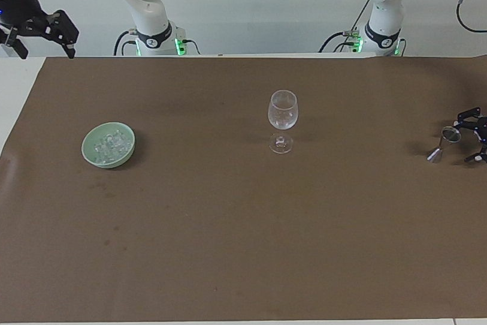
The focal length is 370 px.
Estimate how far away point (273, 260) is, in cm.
85.7
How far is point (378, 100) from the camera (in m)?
1.147
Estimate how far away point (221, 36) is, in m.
1.953
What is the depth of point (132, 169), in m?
0.989
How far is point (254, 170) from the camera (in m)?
0.991
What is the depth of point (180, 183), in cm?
96.7
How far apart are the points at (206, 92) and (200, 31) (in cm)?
89.0
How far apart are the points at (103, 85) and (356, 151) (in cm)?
80.3
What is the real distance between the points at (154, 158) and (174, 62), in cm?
37.8
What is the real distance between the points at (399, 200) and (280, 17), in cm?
122.0
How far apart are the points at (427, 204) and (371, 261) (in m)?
0.218
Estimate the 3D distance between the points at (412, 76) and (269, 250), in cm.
73.7
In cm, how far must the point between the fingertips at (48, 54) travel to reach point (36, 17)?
10.9
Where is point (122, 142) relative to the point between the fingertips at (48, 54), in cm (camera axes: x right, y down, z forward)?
3.5, 18.3, 27.5
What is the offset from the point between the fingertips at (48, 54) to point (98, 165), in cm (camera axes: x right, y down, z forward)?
-1.0, 24.1, 23.3
